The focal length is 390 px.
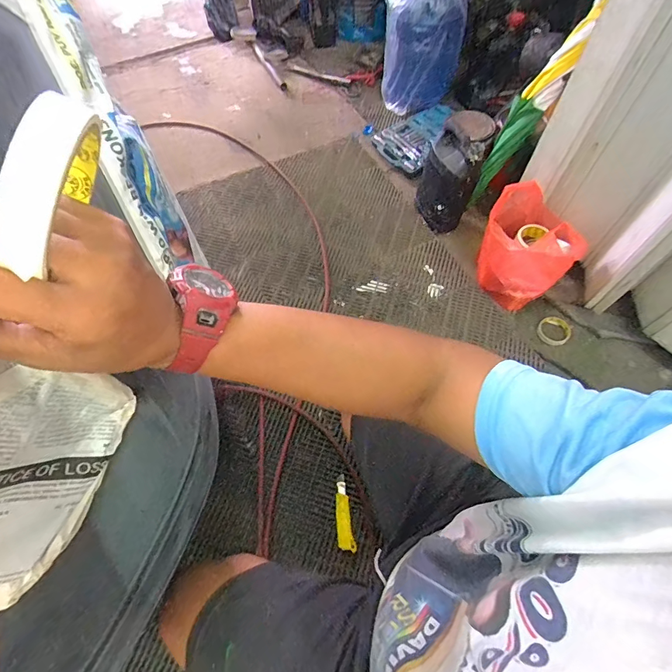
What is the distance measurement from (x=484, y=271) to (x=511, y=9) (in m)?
1.316

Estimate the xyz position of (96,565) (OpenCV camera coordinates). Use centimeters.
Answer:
(-22.6, 21.7, 37.2)

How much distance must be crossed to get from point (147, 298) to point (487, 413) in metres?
0.242

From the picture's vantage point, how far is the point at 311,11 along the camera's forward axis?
6.069ft

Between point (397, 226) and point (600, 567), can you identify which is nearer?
point (600, 567)

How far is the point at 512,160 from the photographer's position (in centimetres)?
123.4

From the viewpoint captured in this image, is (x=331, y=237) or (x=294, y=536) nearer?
(x=294, y=536)

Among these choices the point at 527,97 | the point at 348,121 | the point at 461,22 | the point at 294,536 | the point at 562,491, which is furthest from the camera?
the point at 348,121

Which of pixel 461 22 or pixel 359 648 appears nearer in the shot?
pixel 359 648

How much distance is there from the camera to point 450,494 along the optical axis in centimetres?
57.5

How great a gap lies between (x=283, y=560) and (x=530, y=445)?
2.541ft

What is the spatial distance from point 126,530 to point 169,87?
1.931 m

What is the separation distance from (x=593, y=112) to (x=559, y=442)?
1.026 m

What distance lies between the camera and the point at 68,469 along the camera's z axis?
334mm

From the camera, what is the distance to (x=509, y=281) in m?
1.122

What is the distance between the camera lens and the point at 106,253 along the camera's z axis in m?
0.211

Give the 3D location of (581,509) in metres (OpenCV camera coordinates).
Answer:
(0.147, 0.104, 0.235)

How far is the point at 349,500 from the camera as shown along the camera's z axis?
92.8 cm

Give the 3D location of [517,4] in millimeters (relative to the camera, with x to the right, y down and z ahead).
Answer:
(740, -1349, 1605)

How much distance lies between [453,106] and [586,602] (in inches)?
78.61

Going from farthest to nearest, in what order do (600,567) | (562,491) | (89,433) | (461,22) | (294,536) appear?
1. (461,22)
2. (294,536)
3. (89,433)
4. (562,491)
5. (600,567)

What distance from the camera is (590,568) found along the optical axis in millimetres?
229

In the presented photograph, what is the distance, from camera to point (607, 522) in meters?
0.223
